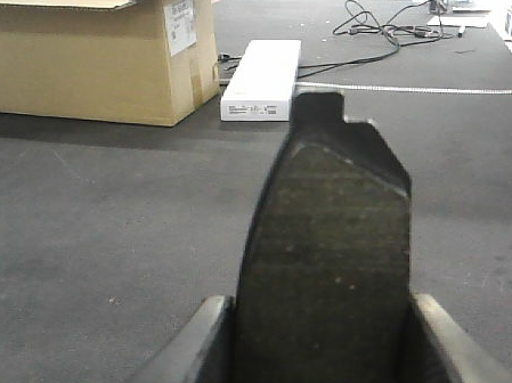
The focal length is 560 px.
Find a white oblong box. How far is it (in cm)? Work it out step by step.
Location: (262, 80)
Edge pixels: (230, 80), (295, 80)
Span in the image = 295 − 230 = 65 px
Physical span ≈ 14.0 cm
Distance = focal length × physical span ÷ span in the image = 560 × 14.0 ÷ 65 = 120.6 cm
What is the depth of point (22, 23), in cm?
105.1
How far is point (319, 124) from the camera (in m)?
0.117
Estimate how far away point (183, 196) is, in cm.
83.1
